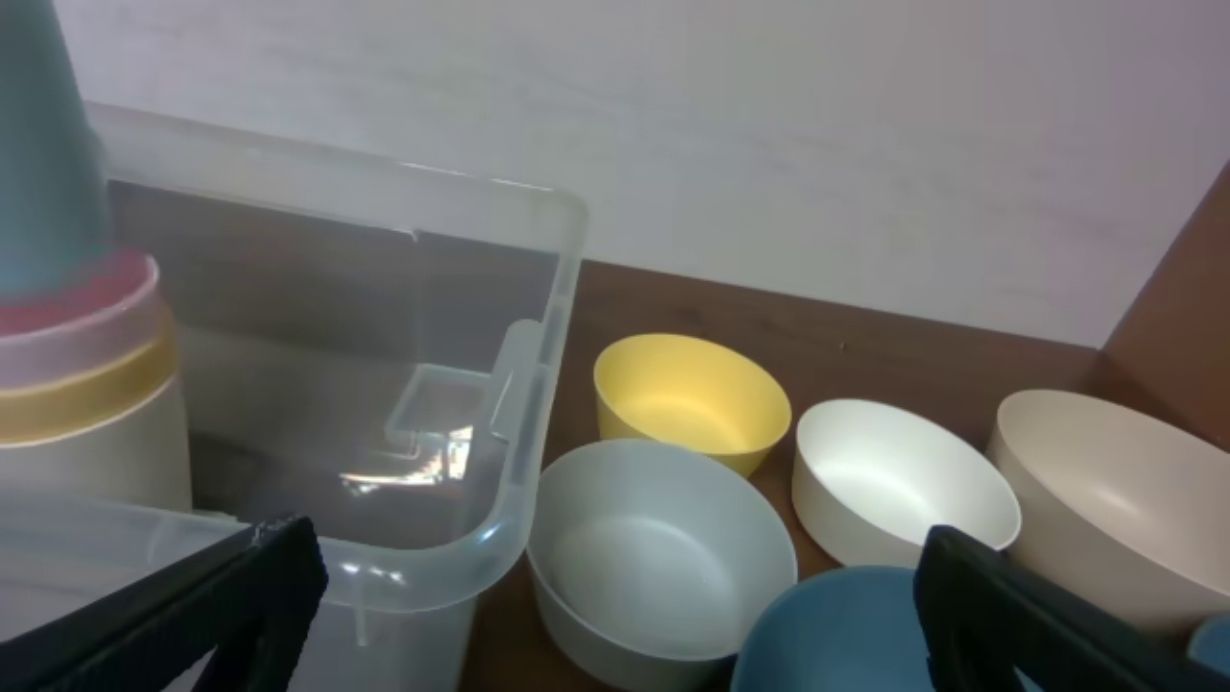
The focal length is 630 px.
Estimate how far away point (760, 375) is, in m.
0.39
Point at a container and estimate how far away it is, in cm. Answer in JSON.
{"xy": [894, 479], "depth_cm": 38.4}
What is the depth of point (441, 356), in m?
0.39
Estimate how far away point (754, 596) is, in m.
0.27
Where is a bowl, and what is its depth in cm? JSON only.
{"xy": [660, 550], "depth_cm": 31.0}
